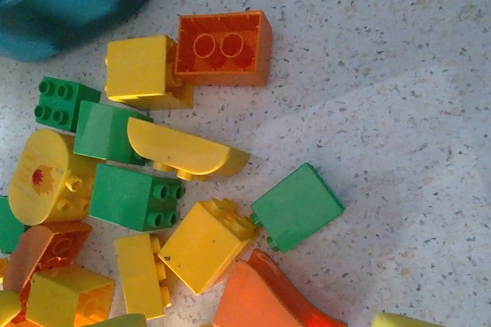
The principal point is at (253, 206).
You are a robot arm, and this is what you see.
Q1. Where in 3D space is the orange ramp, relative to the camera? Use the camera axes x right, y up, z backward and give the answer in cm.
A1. (1.2, -5.7, -15.8)

